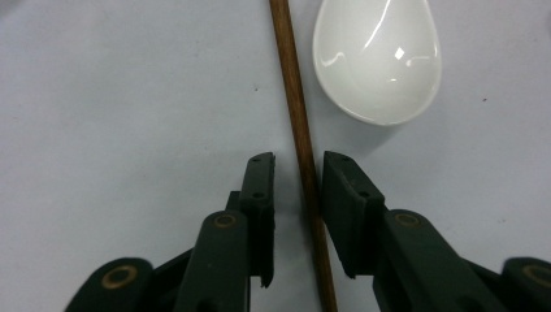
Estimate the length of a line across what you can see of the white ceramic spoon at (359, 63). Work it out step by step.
Actual span ≈ 4.2 cm
Edges: (313, 63), (441, 63)
Apparent span = 441 - 313 = 128 px
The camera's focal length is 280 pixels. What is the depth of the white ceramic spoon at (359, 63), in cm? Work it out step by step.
Distance from the camera = focal length * actual span / apparent span = 280 * 4.2 / 128 = 9.2 cm
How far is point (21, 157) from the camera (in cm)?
10.5
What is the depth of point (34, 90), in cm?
10.3
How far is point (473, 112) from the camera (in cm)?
10.9
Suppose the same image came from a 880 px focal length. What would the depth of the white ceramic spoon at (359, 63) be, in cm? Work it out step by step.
Distance from the camera = focal length * actual span / apparent span = 880 * 4.2 / 128 = 28.9 cm
